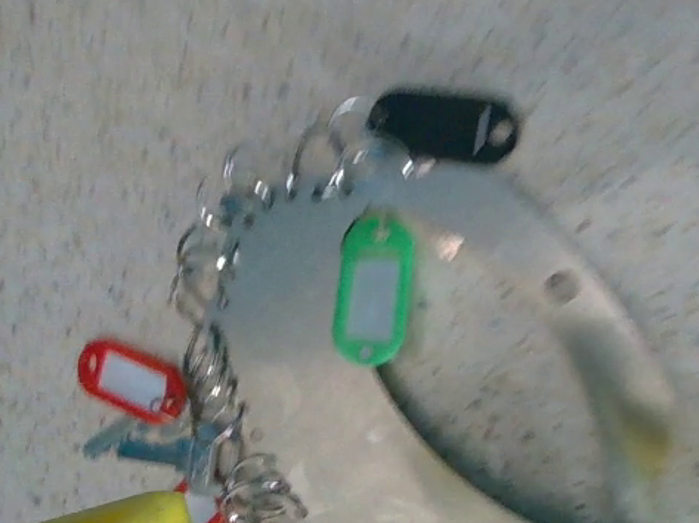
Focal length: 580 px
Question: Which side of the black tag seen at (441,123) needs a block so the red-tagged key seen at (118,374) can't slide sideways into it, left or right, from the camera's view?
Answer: left

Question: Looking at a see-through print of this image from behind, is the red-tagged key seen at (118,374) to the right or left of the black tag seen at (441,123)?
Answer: right

